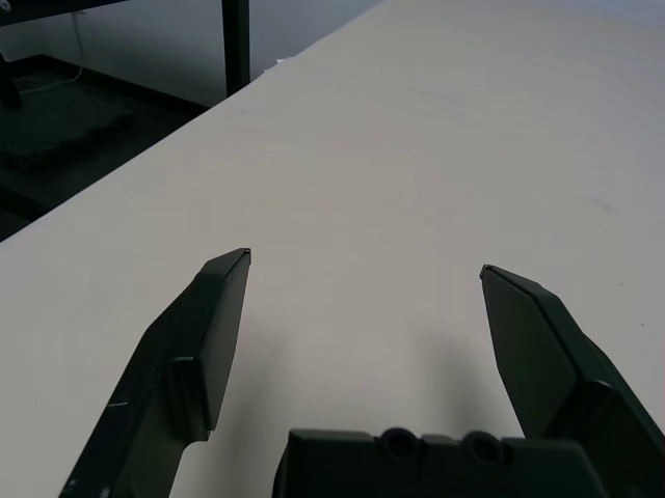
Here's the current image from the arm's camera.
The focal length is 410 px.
The distance from the camera to pixel (100,477) comes out to 0.057 m.
